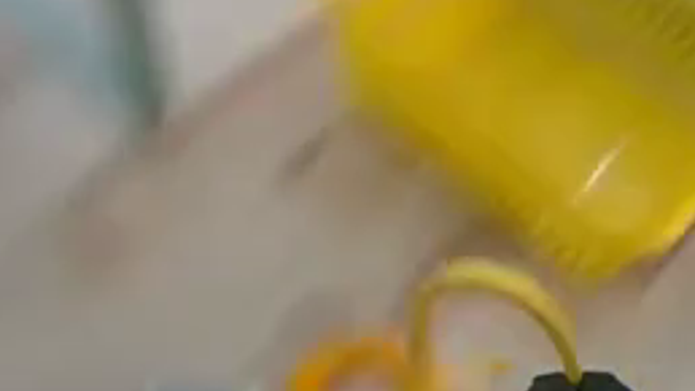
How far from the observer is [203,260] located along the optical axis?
305mm

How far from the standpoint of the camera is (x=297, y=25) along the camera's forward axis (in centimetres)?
36.5

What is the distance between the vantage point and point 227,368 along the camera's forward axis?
0.931 feet

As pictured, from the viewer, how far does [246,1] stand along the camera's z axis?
14.53 inches

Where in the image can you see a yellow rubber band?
[480,271]

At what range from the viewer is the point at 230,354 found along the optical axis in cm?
28.7

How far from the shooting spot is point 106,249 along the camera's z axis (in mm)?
305

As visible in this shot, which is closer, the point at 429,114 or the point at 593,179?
the point at 429,114

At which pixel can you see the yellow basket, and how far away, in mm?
[556, 68], 357 mm

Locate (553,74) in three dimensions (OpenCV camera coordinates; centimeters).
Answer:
(8.6, -5.0, 35.6)

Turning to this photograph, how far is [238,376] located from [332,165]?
0.087m

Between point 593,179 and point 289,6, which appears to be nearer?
point 593,179

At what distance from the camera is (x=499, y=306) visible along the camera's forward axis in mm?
300

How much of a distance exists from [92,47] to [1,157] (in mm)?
56

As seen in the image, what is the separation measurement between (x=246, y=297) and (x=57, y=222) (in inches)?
2.66

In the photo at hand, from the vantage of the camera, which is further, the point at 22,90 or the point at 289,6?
the point at 289,6

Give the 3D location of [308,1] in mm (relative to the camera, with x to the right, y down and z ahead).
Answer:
(-14, -79, 372)

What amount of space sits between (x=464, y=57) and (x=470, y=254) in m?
0.090

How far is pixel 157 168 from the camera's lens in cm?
32.4
